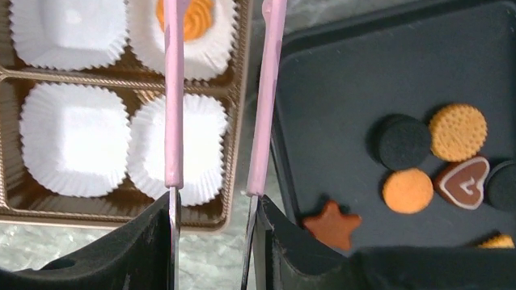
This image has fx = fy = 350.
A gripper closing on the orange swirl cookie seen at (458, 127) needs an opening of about 1.9 in.
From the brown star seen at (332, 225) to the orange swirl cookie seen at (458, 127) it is 5.2 in.
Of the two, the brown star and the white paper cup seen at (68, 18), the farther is the brown star.
